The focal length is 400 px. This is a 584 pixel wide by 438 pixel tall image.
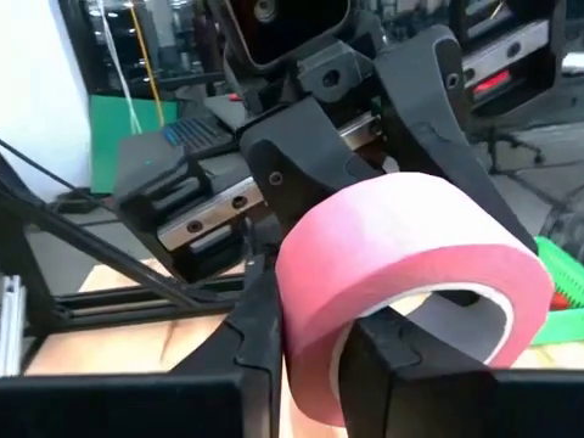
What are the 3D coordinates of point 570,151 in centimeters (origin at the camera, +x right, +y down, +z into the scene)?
(225.5, -55.0, 330.2)

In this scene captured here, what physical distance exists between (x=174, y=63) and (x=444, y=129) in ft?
12.331

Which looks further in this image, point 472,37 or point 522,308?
point 472,37

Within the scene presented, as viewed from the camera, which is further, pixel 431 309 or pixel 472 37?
pixel 472 37

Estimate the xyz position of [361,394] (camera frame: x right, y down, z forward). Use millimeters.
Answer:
(13, 33, 74)

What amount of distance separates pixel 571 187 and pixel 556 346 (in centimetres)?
280.1

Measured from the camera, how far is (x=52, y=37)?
3002 millimetres

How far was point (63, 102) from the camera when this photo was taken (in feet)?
10.447

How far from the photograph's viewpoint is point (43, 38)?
9.667 feet

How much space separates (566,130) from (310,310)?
179.69 inches

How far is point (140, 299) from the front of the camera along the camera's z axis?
1.967 ft

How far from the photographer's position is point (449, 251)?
0.241 feet

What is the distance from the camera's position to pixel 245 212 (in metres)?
0.160

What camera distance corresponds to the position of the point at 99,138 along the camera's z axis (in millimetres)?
3396

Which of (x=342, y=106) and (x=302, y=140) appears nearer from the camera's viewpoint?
(x=302, y=140)

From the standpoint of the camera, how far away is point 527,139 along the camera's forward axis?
3.679m

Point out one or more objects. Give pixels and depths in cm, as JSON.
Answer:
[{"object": "roll", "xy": [309, 347], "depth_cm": 8.0}]
